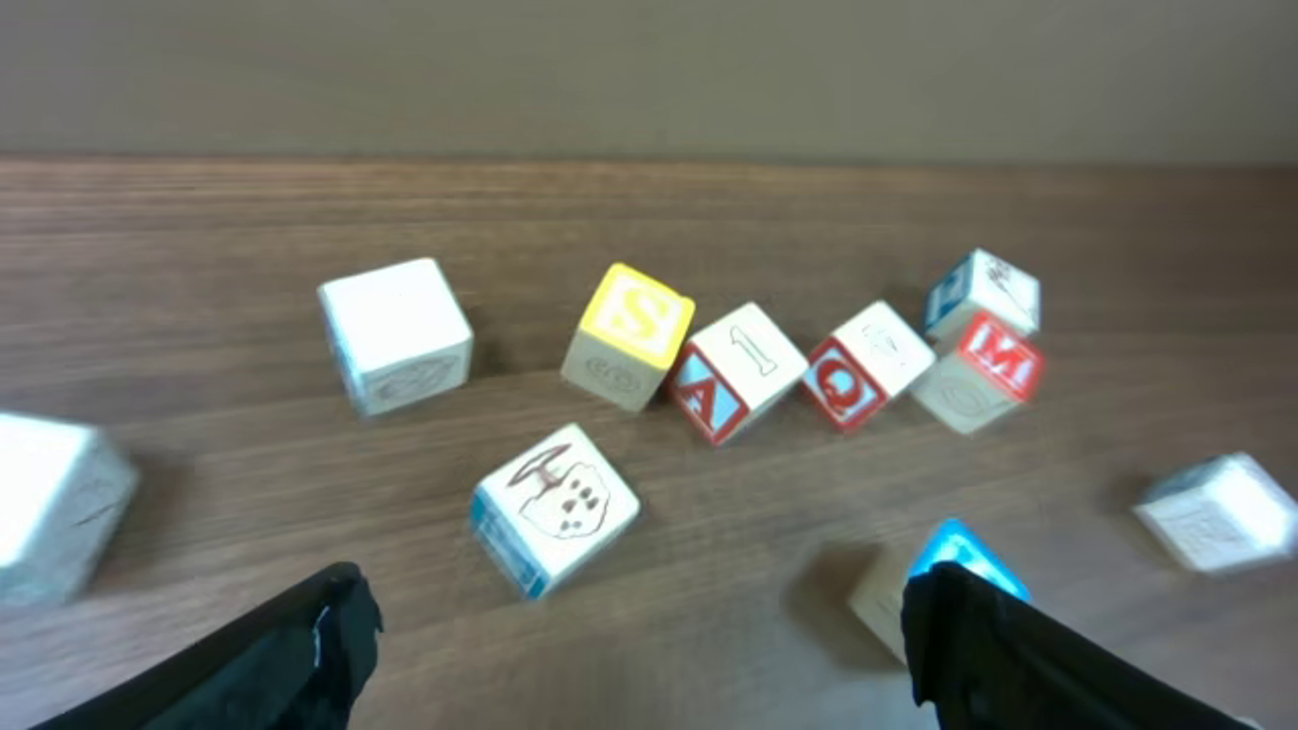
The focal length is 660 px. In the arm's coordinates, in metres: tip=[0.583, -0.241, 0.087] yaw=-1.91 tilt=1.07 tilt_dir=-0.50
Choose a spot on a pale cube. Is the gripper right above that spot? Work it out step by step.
Pale cube: pixel (398, 325)
Where the gripper would land: (540, 689)
Gap right in the image ≈ -0.052 m
Gap up in the image ≈ 0.081 m
Image right, in the arm's axes = (cos(yaw), sin(yaw)) = (cos(-1.91), sin(-1.91)) = (-0.333, -0.943)
Image up, in the arm's axes = (-sin(yaw), cos(yaw)) = (0.943, -0.333)
Move = gap right × image right + gap up × image up = -0.052 × (-0.333, -0.943) + 0.081 × (0.943, -0.333) = (0.094, 0.022) m
New position = tip + move = (0.583, -0.241) + (0.094, 0.022) = (0.677, -0.219) m
Distance to move = √(0.094² + 0.022²) = 0.097 m
Lined up (within 0.02 m)? 0.097 ≥ 0.02, so no
